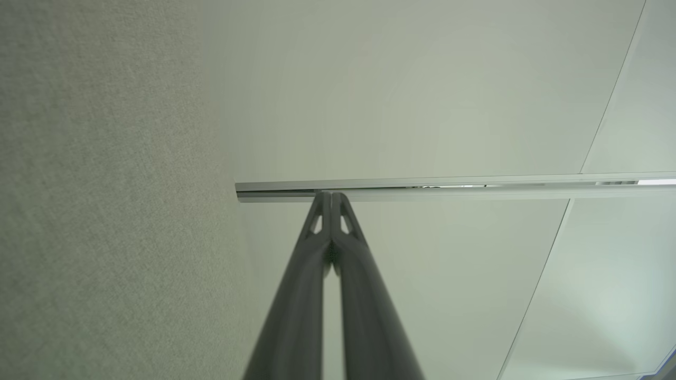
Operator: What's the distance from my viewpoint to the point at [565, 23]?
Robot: roughly 56.2 cm
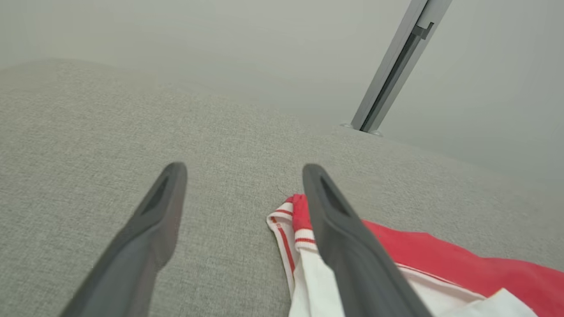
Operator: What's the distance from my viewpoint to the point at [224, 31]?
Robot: roughly 64.8 cm
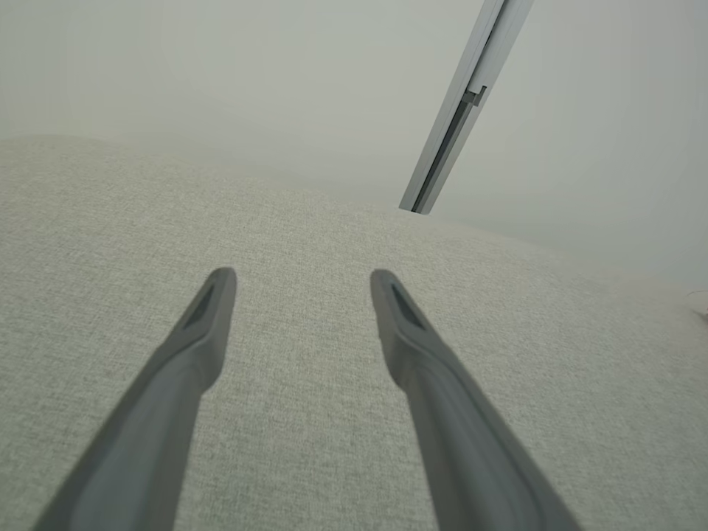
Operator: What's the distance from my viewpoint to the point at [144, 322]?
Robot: roughly 19.6 cm
